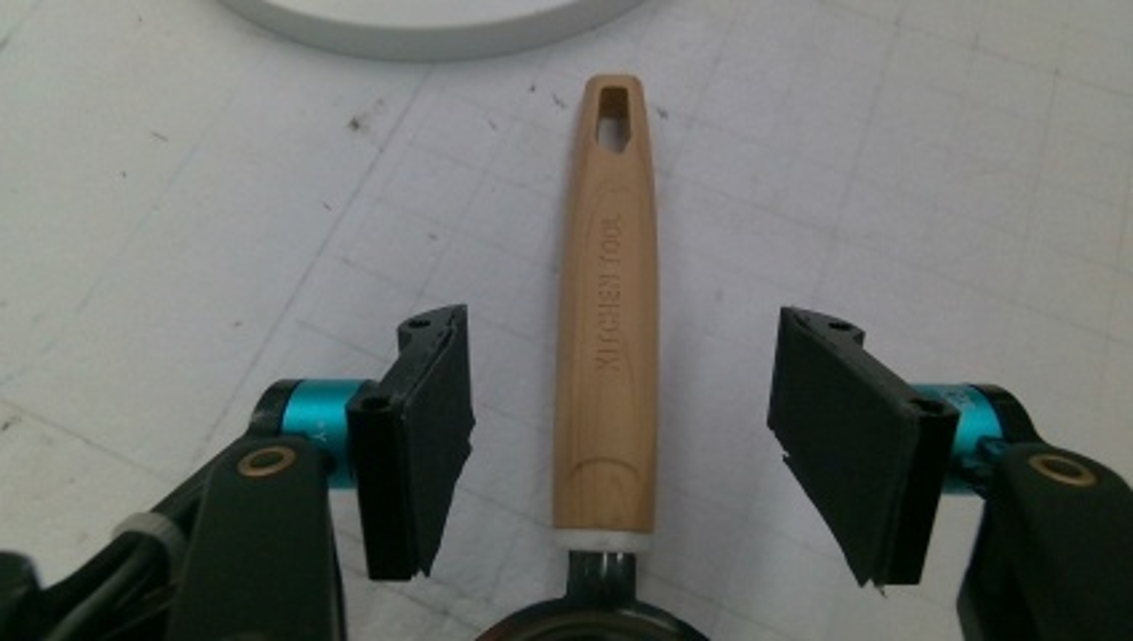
The z-distance from the camera to the light wooden handle @ (607,287) is 13.2 cm.
In reality, the light wooden handle @ (607,287) is 2.2 cm wide.
